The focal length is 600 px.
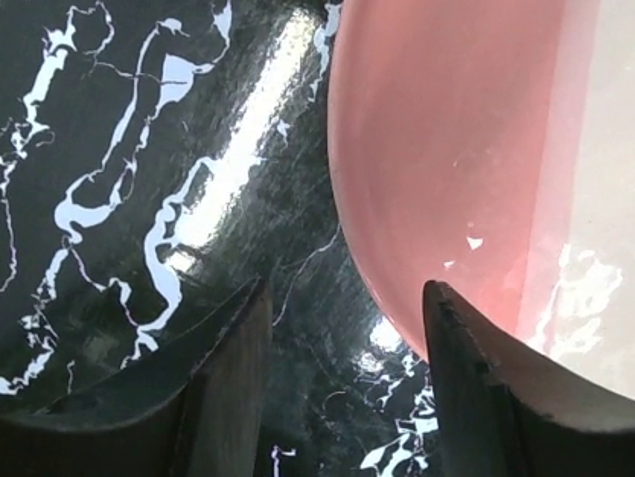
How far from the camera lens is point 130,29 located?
0.754ft

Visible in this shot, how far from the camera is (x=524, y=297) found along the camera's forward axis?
182 millimetres

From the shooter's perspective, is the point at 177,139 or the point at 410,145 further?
the point at 177,139

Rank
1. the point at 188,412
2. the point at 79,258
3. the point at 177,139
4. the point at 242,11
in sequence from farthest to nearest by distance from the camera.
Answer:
the point at 79,258, the point at 177,139, the point at 242,11, the point at 188,412

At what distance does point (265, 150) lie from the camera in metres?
0.239

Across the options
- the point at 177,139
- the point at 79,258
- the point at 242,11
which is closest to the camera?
the point at 242,11

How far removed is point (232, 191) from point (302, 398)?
10.2 cm

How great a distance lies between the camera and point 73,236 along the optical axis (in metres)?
0.263

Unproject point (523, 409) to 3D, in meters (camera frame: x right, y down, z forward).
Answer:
(0.025, 0.021, 0.070)

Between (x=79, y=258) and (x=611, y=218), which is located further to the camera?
(x=79, y=258)

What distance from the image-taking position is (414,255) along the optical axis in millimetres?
173

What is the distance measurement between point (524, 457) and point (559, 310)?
131mm

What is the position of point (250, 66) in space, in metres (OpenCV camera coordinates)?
(-0.026, -0.066, 0.228)

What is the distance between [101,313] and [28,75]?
10.5 cm

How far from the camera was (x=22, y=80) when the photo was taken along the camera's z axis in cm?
24.2

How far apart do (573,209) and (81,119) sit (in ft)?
0.625

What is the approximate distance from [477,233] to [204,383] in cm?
11.3

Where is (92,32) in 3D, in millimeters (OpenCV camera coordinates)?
(-87, -79, 232)

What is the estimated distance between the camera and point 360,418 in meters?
0.276

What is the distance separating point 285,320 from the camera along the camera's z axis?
264 millimetres

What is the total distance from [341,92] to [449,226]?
53 mm

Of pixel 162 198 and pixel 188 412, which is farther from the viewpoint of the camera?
pixel 162 198

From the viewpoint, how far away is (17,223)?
0.868 ft
